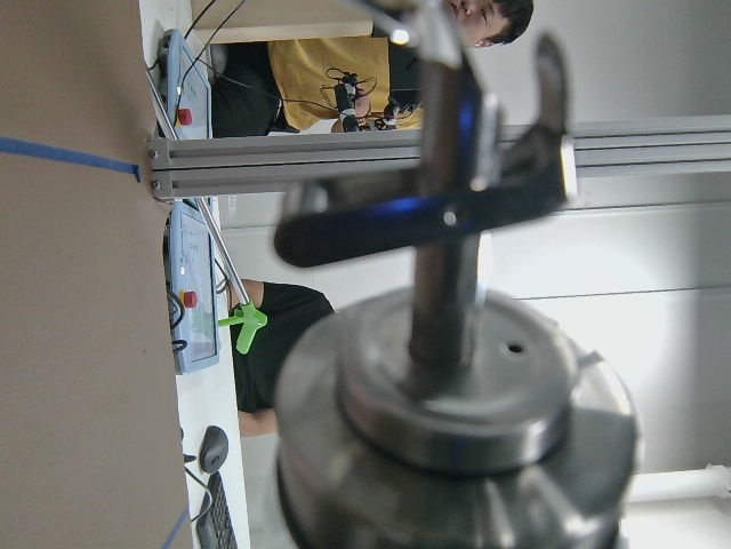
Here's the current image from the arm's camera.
Question: Distance from camera to the spot at (321,415): does it exceed 20 centimeters? Yes or no?
Answer: no

Question: Distance from camera to the spot at (537,178): does it exceed 6 centimeters? Yes or no?
Answer: yes

Question: Distance from camera to the spot at (683,170): does it exceed 40 centimeters? Yes or no?
Answer: yes

Question: Distance from camera to the spot at (438,381): does it exceed 6 centimeters? Yes or no?
Answer: yes

Question: Distance from camera to the spot at (78,70): does it exceed 31 centimeters? Yes or no?
Answer: yes

